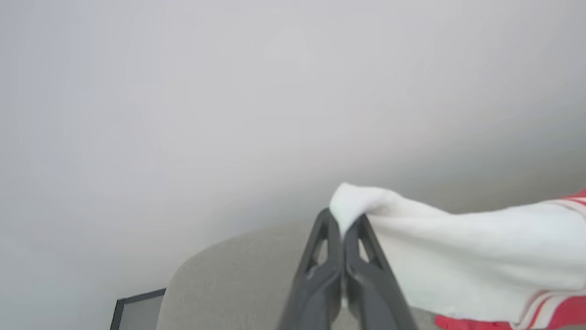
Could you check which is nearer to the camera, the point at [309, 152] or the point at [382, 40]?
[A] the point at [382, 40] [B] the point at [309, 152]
[A]

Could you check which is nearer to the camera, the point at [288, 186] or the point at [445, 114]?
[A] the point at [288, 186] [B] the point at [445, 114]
[B]

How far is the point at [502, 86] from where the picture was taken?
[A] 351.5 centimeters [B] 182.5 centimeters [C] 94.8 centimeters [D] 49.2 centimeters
[D]

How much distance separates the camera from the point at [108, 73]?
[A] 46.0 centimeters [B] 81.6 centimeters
[A]

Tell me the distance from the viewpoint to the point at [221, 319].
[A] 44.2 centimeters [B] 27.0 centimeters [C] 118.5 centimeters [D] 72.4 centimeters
[A]

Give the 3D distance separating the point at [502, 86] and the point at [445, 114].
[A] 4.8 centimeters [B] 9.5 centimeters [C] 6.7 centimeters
[B]

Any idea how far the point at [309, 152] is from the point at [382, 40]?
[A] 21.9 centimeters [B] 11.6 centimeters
[A]

